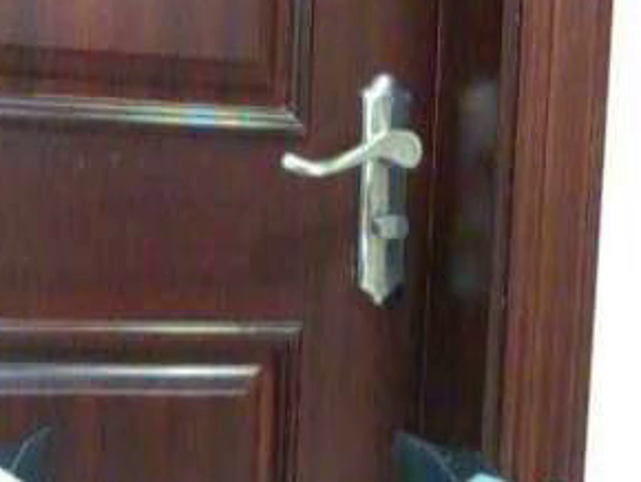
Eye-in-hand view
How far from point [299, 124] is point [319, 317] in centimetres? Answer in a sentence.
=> It comes to 12.9 centimetres.
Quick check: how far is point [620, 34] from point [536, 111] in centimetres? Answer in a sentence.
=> My estimate is 9.6 centimetres.
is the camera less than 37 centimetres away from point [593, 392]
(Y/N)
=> N
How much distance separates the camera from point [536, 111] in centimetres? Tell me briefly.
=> About 57.8 centimetres.
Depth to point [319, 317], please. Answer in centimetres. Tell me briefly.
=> Close to 65.3 centimetres.
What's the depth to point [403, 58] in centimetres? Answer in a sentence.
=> It's roughly 66.0 centimetres from the lens.
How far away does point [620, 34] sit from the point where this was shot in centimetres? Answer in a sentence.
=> The depth is 61.6 centimetres.
